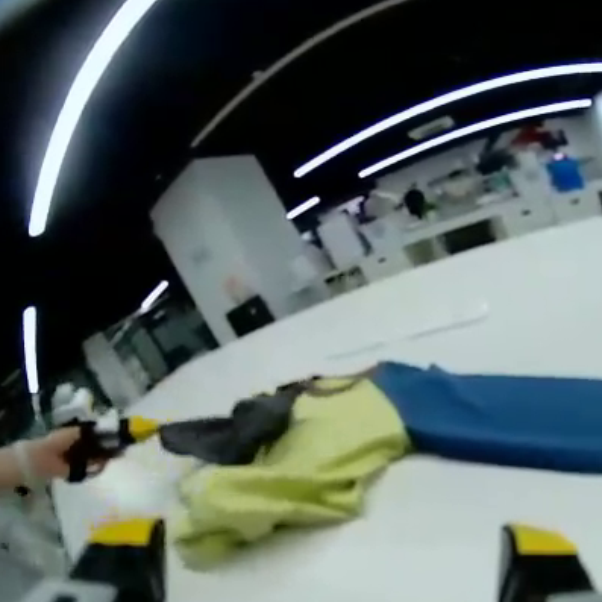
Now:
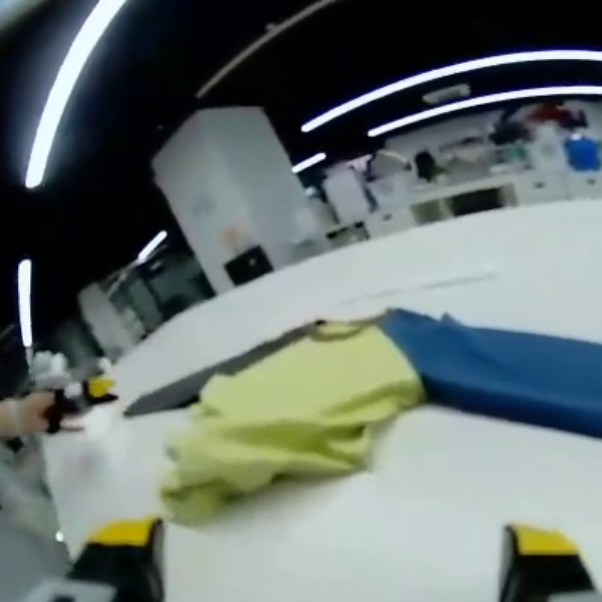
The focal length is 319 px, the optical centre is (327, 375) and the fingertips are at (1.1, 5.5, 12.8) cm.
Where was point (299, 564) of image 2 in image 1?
out of view
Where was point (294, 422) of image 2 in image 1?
[293, 477]
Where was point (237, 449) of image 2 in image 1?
[242, 498]
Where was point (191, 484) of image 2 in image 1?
[201, 531]
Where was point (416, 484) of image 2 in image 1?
[404, 529]
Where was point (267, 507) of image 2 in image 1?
[270, 553]
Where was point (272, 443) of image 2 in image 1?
[274, 493]
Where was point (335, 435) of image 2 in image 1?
[330, 488]
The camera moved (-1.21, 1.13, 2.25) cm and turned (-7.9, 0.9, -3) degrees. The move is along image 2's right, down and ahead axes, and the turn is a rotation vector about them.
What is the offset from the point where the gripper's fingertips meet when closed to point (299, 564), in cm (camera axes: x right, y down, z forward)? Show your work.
Match in image 1: out of view, so can't triangulate
Depth by eye ≈ 17.3 cm
Right of the camera ≈ -1.7 cm
Down from the camera ≈ 11.8 cm
From the fingertips = (right, down, depth) - fingertips = (-1.7, 11.8, 17.3) - (1.1, 5.5, 12.8) = (-2.8, 6.3, 4.5) cm
If I closed now, would that point be between the fingertips? no
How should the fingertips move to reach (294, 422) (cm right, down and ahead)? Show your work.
Match in image 1: (293, 477)
Lens distortion: too large to triangulate
Depth by eye ≈ 24.1 cm
Right of the camera = (x - centre x) · depth / focal length = (294 - 327) · 24.1 / 319 = -2.5 cm
Down from the camera = (y - centre y) · depth / focal length = (422 - 375) · 24.1 / 319 = 3.6 cm
From the fingertips = (right, down, depth) - fingertips = (-2.5, 3.6, 24.1) - (1.1, 5.5, 12.8) = (-3.6, -1.9, 11.3) cm
If I closed now, would that point be between the fingertips? no
